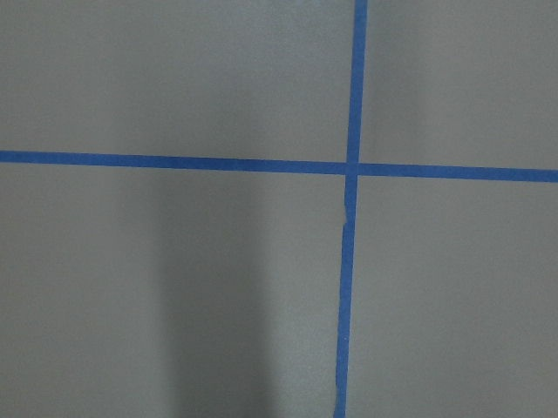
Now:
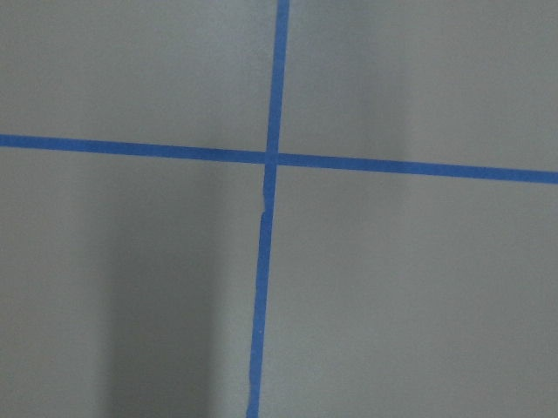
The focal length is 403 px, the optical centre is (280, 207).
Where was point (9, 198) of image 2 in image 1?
[101, 217]
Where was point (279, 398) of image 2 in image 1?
[365, 401]
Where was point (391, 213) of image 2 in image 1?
[476, 220]
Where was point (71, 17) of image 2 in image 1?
[148, 35]
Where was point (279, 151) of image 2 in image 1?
[359, 161]
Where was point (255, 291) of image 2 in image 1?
[339, 300]
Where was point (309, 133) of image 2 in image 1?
[389, 141]
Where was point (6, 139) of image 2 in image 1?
[94, 160]
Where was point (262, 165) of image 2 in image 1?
[343, 176]
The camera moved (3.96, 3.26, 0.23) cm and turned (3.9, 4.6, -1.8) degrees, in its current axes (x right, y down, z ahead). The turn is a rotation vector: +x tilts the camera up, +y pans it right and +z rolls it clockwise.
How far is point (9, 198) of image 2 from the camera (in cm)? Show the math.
Match in image 1: (101, 217)
Lens distortion: small
With the camera's turn undone = (101, 217) rotated by (-3.9, -4.6, 1.8) degrees = (59, 239)
Shift in x = 59 - 9 = 50 px
Pixels from centre = 59 - 280 = -221 px
Depth = (focal length × move right - pixels from centre × move ahead) / shift = (403 × 3.96 - (-221) × 0.23) / 50 = (1595.88 - (-50.83)) / 50 = 1646.71 / 50 = 32.9 cm
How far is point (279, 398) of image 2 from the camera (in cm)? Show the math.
Match in image 1: (365, 401)
Lens distortion: small
With the camera's turn undone = (365, 401) rotated by (-3.9, -4.6, 1.8) degrees = (327, 435)
Shift in x = 327 - 279 = 48 px
Pixels from centre = 327 - 280 = 47 px
Depth = (focal length × move right - pixels from centre × move ahead) / shift = (403 × 3.96 - 47 × 0.23) / 48 = (1595.88 - 10.81) / 48 = 1585.07 / 48 = 33.0 cm
